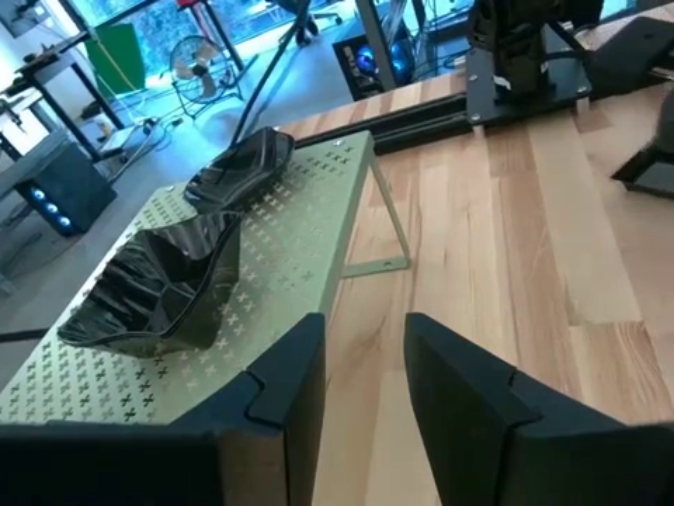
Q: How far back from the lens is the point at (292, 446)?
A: 0.063 meters
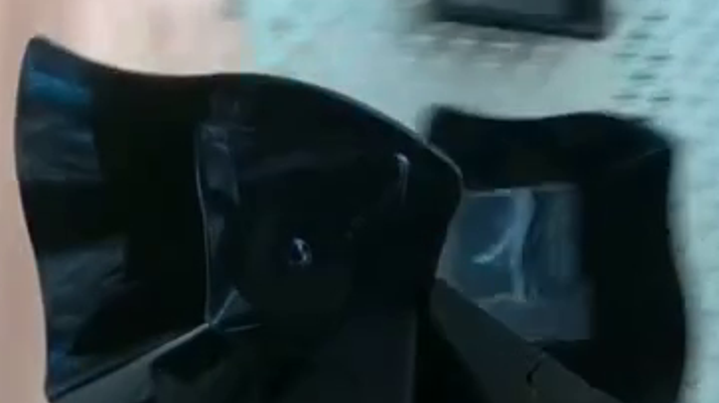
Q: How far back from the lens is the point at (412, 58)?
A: 0.220 meters
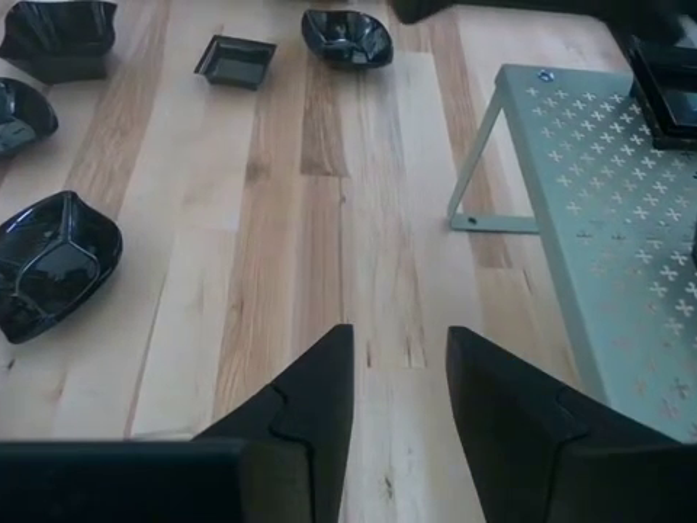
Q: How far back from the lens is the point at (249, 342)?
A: 0.301 meters
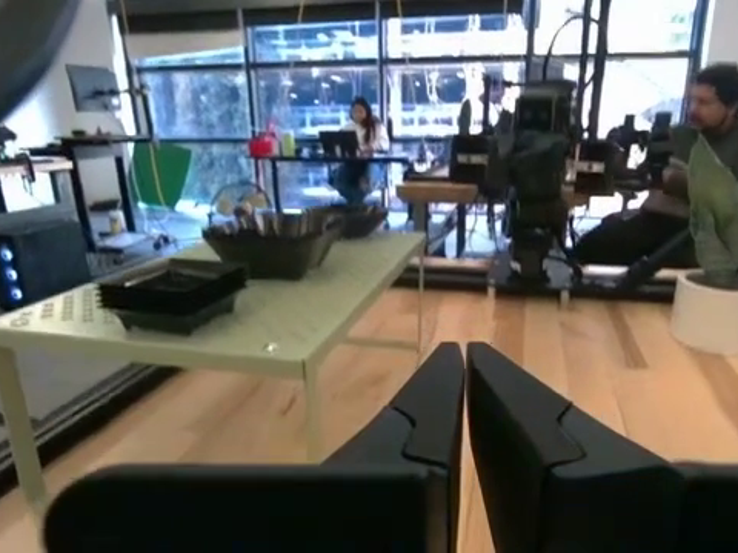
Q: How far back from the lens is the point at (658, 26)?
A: 3.558 meters
